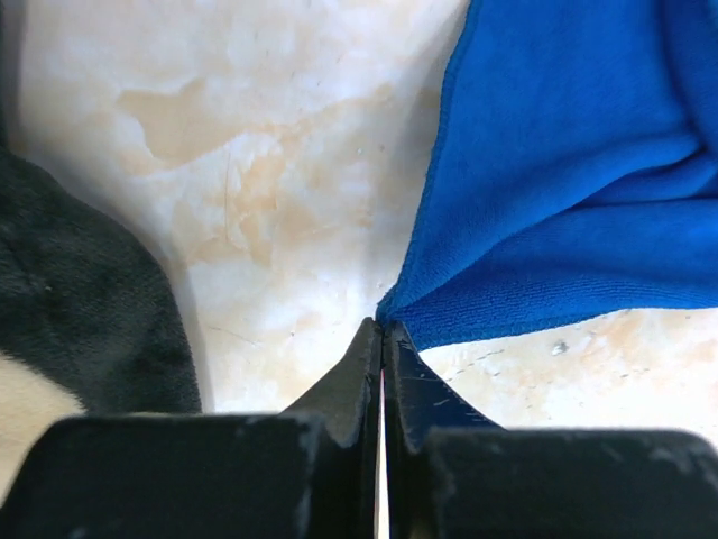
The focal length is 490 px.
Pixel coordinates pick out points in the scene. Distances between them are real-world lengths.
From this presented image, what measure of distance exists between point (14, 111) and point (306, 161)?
10.0 cm

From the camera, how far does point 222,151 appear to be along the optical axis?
0.186 meters

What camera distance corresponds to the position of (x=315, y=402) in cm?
8.5

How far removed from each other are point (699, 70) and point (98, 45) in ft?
0.804

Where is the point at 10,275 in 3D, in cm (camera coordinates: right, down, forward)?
(-9.6, 0.2, 13.8)

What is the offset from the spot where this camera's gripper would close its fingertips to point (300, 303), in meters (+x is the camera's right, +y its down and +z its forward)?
(-0.032, -0.005, 0.057)

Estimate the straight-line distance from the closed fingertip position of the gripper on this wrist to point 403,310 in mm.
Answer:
34

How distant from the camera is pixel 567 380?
9.66 inches

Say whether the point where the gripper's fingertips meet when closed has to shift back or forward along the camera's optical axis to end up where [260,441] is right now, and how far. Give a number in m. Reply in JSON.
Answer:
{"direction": "back", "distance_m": 0.115}

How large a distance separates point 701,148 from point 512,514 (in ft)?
0.843

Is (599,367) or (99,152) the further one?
(599,367)

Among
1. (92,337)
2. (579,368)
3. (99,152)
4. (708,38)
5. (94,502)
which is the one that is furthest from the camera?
(579,368)

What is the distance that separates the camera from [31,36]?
16.6 cm

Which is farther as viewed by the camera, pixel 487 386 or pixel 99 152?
pixel 487 386

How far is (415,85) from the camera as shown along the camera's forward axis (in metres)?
0.196

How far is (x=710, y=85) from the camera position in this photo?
0.207 m

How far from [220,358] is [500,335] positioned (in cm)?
11.8

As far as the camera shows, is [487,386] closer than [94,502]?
No

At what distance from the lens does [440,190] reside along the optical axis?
193 mm

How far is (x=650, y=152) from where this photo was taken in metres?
0.212

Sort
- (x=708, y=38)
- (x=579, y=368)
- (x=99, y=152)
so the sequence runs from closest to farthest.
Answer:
(x=99, y=152)
(x=708, y=38)
(x=579, y=368)

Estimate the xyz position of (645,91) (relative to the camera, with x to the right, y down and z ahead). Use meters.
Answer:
(0.131, -0.081, 0.213)

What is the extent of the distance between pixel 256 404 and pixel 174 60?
0.458 feet

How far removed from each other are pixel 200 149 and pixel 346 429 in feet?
0.474

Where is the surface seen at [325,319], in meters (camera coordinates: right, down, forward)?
(-0.014, 0.021, 0.209)

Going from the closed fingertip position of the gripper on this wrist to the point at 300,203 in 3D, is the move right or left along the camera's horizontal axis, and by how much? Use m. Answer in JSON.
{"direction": "left", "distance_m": 0.031}

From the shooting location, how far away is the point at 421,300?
0.613ft
